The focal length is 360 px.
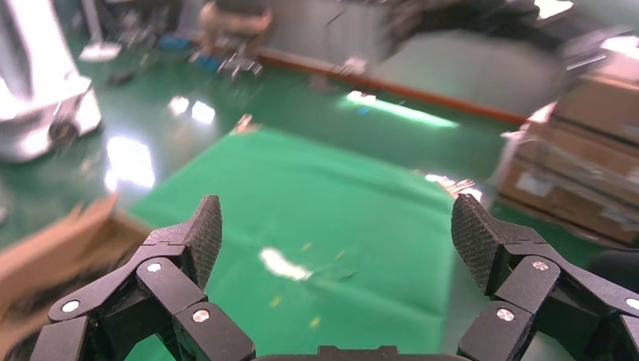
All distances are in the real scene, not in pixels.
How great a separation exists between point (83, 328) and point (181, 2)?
3.556 metres

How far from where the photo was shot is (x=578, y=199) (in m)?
1.599

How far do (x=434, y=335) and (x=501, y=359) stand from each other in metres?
0.481

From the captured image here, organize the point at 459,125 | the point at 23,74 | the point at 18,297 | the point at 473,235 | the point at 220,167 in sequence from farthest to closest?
the point at 459,125 → the point at 23,74 → the point at 220,167 → the point at 18,297 → the point at 473,235

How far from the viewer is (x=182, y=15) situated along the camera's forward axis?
3.138 meters

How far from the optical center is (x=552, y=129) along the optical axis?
1545 millimetres

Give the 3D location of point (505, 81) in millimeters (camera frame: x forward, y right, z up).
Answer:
(2439, 1258, 672)

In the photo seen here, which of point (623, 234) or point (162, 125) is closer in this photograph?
point (623, 234)

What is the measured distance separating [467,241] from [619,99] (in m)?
1.686

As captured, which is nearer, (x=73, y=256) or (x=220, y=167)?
(x=73, y=256)

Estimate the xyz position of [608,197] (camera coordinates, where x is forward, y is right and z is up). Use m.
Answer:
(1.528, 1.232, -0.073)

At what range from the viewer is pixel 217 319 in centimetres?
8.3

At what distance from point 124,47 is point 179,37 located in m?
0.493

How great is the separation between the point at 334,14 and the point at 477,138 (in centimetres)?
143.2

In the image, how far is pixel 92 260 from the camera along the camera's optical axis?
51.8 centimetres

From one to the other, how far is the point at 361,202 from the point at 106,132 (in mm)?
1867

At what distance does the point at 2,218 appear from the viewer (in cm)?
141.3

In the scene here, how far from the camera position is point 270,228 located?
2.098 ft

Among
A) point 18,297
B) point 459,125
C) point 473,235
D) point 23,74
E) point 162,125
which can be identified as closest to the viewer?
point 473,235

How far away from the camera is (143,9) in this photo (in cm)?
303.2

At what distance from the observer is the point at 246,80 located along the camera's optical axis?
2.896 metres

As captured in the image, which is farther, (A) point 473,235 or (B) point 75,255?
(B) point 75,255

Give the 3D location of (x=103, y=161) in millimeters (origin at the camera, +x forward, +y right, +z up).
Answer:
(1809, -1100, 99)
